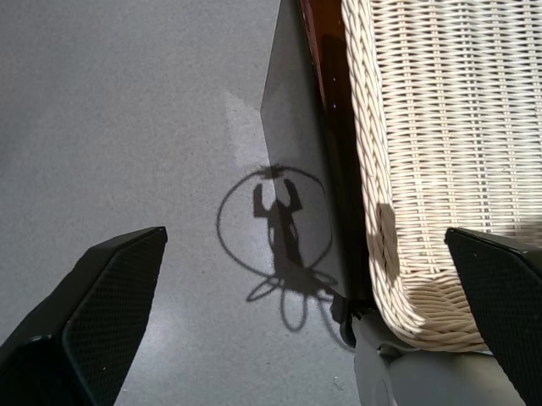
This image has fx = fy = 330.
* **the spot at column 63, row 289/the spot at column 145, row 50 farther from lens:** the spot at column 145, row 50
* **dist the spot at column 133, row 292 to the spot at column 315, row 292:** 52 cm
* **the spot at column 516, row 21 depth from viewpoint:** 24 cm
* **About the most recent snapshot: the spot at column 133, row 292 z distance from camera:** 9 cm
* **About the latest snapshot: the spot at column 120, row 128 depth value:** 59 cm
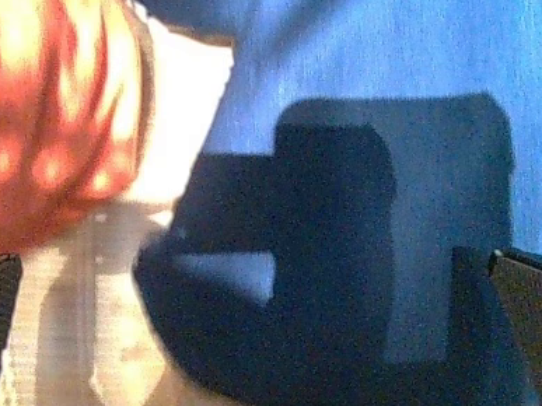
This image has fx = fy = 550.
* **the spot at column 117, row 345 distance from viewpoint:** 15 cm
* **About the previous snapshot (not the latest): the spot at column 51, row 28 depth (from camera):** 60 cm
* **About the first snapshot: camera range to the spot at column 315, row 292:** 58 cm
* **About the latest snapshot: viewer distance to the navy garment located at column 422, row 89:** 13 cm
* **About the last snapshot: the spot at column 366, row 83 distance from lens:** 13 cm
